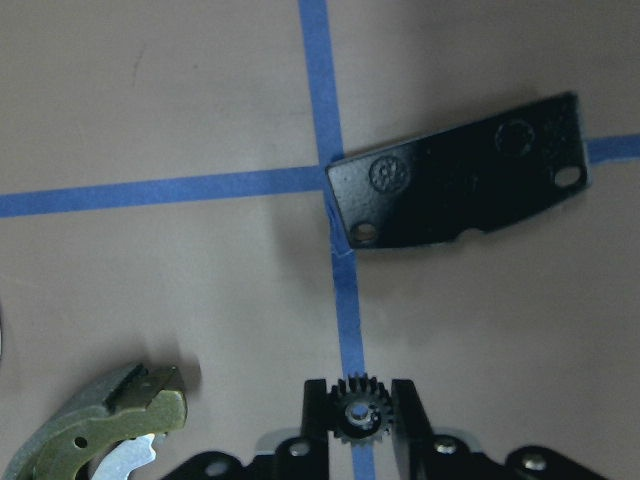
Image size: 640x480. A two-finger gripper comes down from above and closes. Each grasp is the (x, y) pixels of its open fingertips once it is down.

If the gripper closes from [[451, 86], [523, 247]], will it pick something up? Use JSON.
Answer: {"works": true}

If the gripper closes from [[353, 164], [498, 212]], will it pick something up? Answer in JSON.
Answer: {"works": false, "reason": "too_narrow"}

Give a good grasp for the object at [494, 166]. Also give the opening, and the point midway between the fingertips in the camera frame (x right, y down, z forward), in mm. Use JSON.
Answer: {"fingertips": [[434, 95], [474, 260]], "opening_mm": 64, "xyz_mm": [48, -21, 170]}

